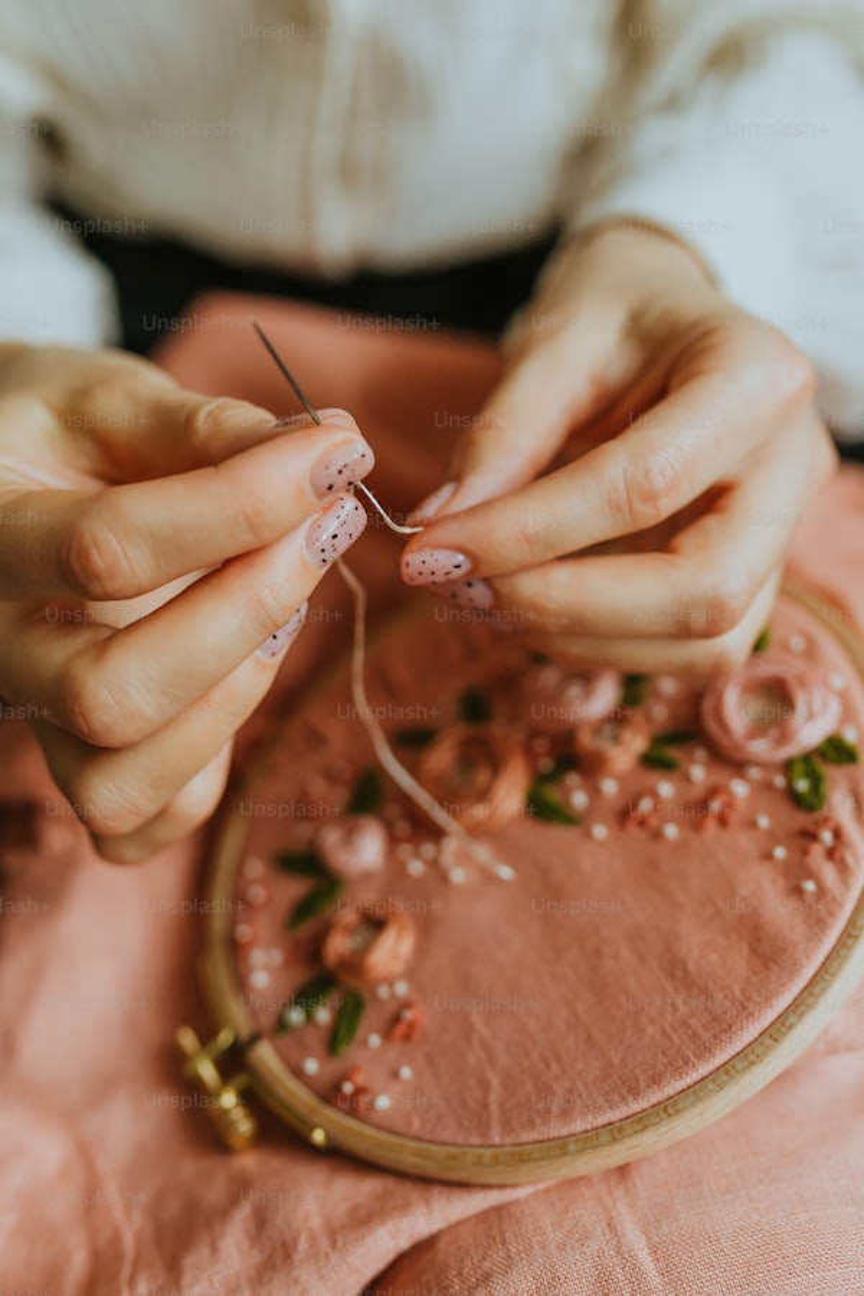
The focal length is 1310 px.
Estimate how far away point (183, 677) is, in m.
0.213
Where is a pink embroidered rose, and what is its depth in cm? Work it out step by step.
Location: (768, 712)
Edges: (702, 717), (840, 706)
Size in pixels = √((840 − 702)² + (717 − 706)²) = 138 px
Physical size ≈ 2.7 cm
Depth = focal length × physical size / size in pixels = 1310 × 2.7 / 138 = 25.6 cm
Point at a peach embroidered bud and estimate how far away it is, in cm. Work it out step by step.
Location: (477, 775)
Edges: (434, 739), (522, 811)
Size in pixels = √((522 − 434)² + (811 − 739)²) = 114 px
Physical size ≈ 2.3 cm
Depth = focal length × physical size / size in pixels = 1310 × 2.3 / 114 = 26.4 cm
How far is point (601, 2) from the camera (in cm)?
31.4
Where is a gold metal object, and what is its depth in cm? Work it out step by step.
Location: (218, 1086)
Edges: (190, 1027), (246, 1146)
Size in pixels = √((246 − 190)² + (1146 − 1027)²) = 132 px
Physical size ≈ 2.5 cm
Depth = focal length × physical size / size in pixels = 1310 × 2.5 / 132 = 24.8 cm
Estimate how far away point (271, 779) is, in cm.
28.5
